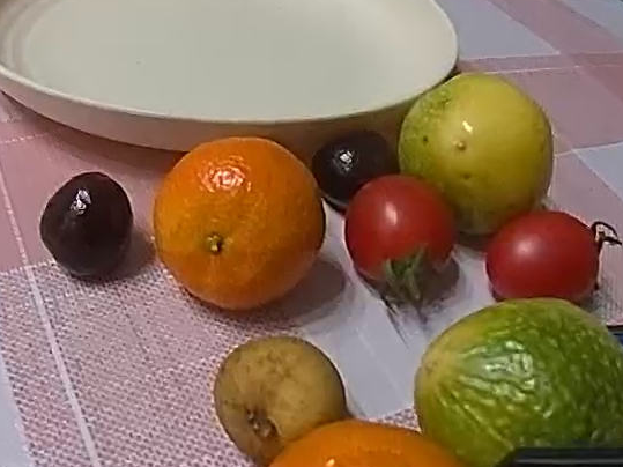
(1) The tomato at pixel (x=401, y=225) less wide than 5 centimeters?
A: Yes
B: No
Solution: A
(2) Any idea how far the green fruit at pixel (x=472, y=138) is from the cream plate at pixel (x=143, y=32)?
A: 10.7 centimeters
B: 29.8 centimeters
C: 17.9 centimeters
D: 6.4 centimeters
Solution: C
